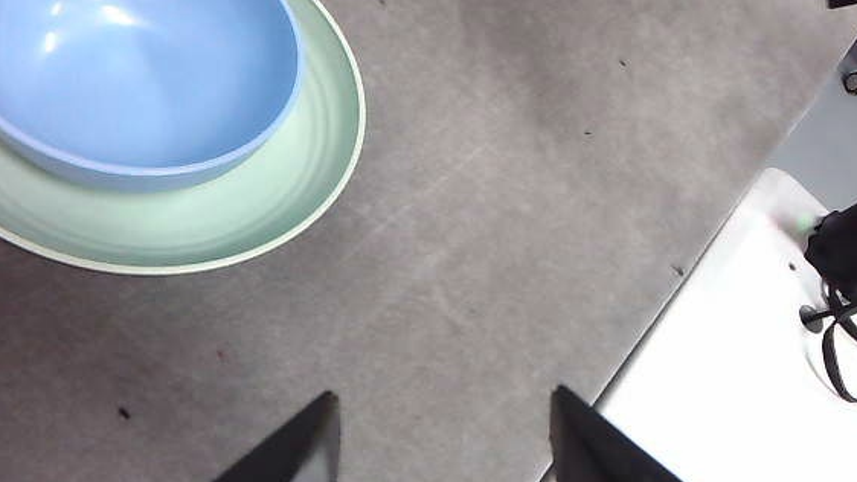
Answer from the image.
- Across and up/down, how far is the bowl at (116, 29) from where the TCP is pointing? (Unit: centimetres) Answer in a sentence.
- Aiming the tool tip at the bowl at (116, 29) without moving forward requires 16.0 cm left and 5.0 cm up.
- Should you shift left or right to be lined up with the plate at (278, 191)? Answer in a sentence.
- From the hand's current position, the plate at (278, 191) is to the left.
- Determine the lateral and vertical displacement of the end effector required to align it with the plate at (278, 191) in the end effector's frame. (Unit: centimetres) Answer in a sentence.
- In the gripper frame, pointing the fingers straight at the plate at (278, 191) calls for a shift of 8.2 cm left and 2.2 cm down.
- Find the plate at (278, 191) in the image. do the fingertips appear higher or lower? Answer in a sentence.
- The fingertips are lower in the image.
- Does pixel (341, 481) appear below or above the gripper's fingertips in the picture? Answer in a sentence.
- Pixel (341, 481) appears below the gripper's fingertips in the picture.
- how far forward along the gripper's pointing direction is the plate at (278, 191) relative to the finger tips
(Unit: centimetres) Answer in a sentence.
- The remaining forward travel before the fingers are even with the plate at (278, 191) is 21.4 cm.
